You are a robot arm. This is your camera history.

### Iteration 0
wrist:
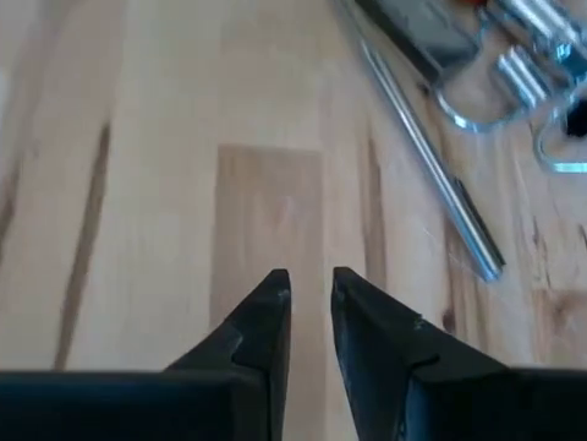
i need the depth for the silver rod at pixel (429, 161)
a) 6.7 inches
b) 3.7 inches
a

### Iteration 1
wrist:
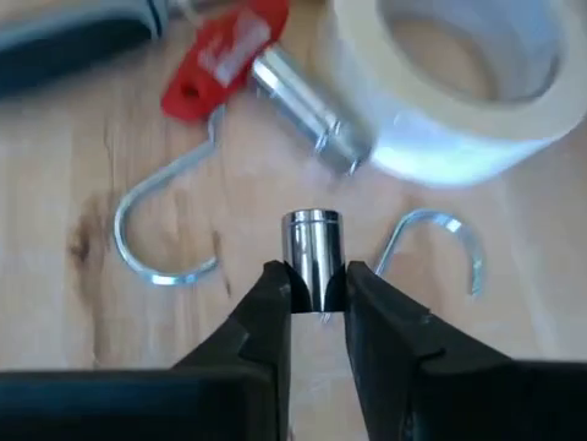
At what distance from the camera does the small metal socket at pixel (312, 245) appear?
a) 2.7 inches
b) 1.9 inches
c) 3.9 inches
c

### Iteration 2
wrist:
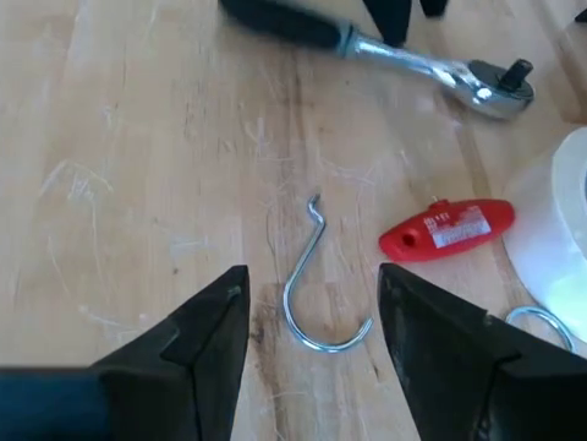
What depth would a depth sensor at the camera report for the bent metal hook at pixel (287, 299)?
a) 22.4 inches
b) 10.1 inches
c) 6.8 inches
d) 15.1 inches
c
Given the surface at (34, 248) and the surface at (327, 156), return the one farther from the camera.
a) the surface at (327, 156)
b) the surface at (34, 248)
a
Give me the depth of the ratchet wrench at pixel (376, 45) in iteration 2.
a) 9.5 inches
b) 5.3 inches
a
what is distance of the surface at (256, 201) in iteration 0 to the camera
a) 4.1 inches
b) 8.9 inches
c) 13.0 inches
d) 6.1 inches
d
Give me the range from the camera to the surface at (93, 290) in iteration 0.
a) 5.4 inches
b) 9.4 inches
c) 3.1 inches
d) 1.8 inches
a
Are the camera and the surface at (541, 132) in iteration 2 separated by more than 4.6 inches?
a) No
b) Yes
b
